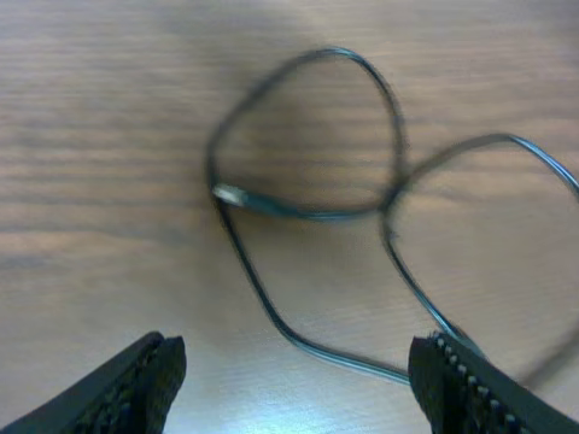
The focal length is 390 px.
Question: For this image, determine the depth of pixel (496, 356). (Unit: centimetres)
Answer: 22.0 centimeters

Question: Need the farther of pixel (189, 397) and pixel (518, 130) from the camera.
Answer: pixel (518, 130)

Question: Give me the range from the camera to pixel (460, 95). (Unit: centimetres)
Answer: 25.8 centimeters

Question: So how far away from us is pixel (374, 316) in this picture (centimetres)?
Answer: 21.9 centimeters

Question: What is the direct line distance between pixel (460, 95) and pixel (518, 130) (centimetres)?
Answer: 4.5 centimeters

Question: how far away is pixel (431, 321) from the camera in this shot
(Unit: centimetres)
Answer: 22.1 centimeters

Question: For the log: distance between pixel (431, 321) and pixel (374, 316) (centimetres)?
Answer: 3.3 centimeters

